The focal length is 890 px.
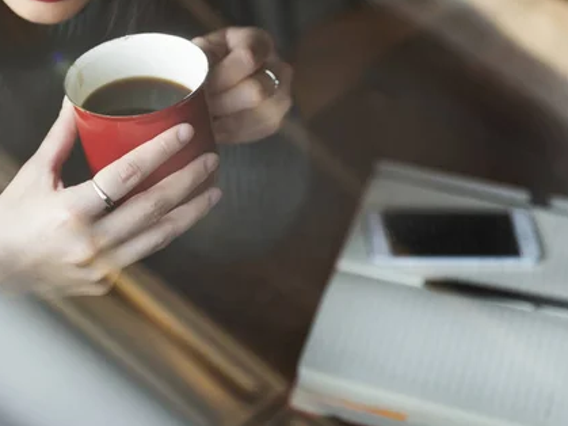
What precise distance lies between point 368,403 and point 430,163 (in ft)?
0.94

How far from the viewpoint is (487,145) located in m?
0.85

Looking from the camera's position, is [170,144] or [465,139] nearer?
[170,144]

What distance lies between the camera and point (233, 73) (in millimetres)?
566

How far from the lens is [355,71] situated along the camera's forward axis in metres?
0.91

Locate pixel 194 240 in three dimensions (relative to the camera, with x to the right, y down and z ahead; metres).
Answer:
(-0.06, 0.02, 0.60)

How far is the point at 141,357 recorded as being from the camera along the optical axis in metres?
0.55

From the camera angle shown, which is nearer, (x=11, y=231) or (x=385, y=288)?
(x=11, y=231)

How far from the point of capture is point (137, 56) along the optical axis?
483mm

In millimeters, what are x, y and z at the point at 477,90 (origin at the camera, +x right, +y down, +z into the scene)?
(200, -127, 927)

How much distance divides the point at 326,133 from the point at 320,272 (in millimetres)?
158

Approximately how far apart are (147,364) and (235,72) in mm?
191

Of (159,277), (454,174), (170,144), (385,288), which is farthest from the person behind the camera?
(454,174)

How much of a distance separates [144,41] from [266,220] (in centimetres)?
25

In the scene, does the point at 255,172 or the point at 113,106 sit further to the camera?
the point at 255,172

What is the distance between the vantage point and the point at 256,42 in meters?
0.61

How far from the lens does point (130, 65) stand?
481mm

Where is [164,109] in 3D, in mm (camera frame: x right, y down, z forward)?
(-59, -52, 443)

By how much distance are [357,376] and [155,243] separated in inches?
7.8

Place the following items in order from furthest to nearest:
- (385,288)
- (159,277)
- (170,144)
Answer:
(385,288) → (159,277) → (170,144)

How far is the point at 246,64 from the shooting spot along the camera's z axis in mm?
574

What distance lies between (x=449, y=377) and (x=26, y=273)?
0.31 meters

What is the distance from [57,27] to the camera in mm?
497
